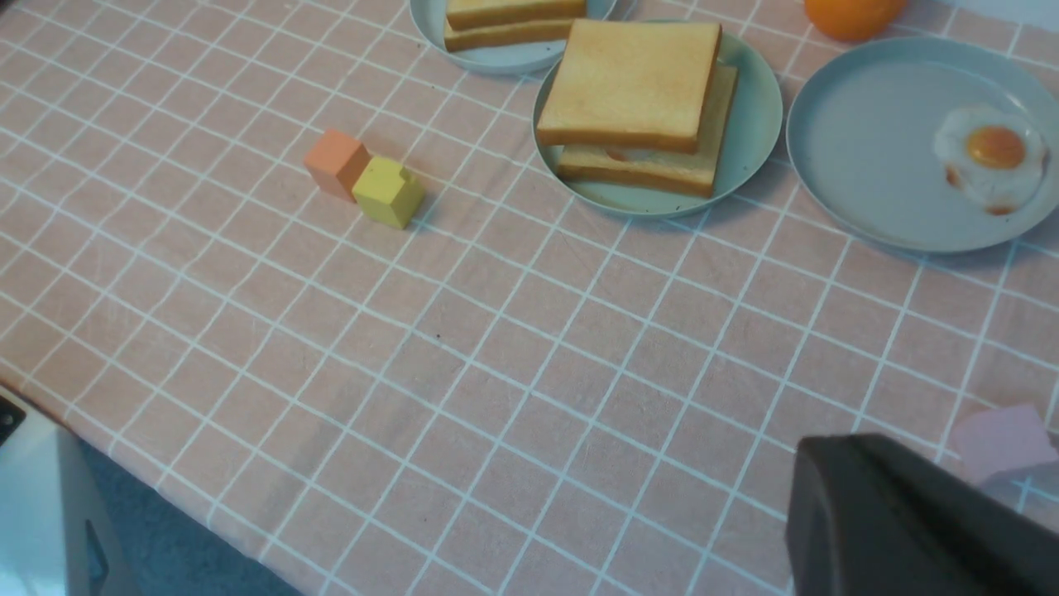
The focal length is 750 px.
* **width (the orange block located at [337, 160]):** 0.04 m.
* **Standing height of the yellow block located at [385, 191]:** 0.04 m.
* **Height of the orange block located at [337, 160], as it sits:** 0.04 m.
